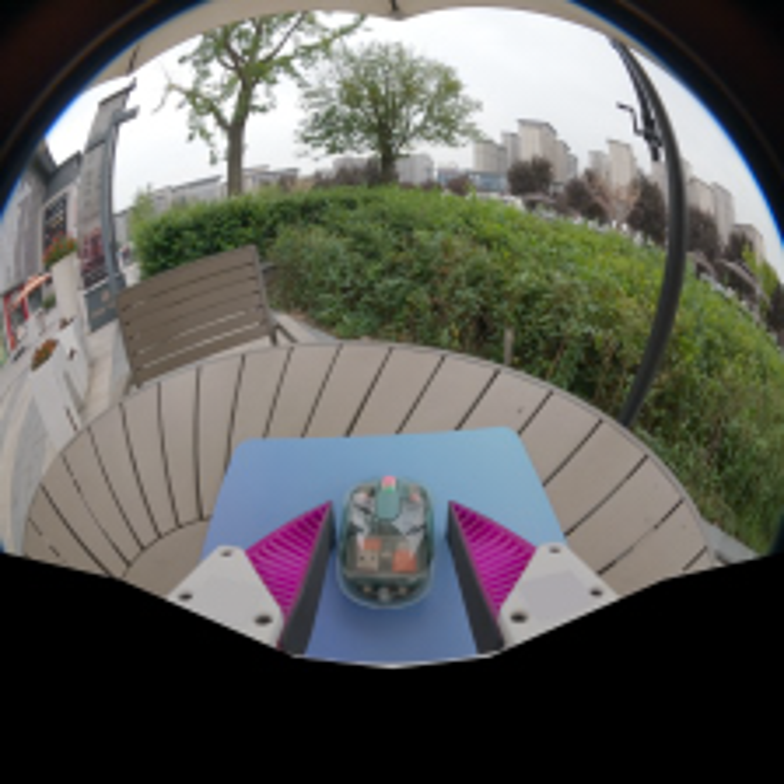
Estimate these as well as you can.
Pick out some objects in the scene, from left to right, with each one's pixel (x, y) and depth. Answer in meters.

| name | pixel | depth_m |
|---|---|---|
| brown slatted chair | [187, 313] | 0.701 |
| blue mouse pad | [267, 481] | 0.228 |

